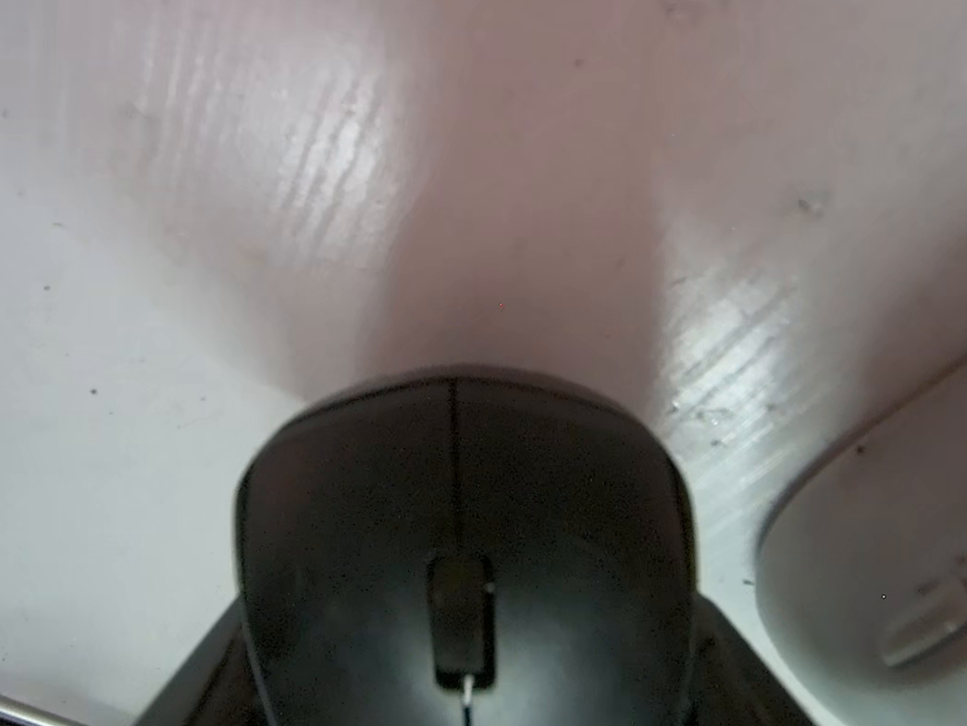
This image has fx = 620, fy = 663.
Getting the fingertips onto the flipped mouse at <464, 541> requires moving 0.2 cm left, 3.0 cm up and 1.1 cm back.
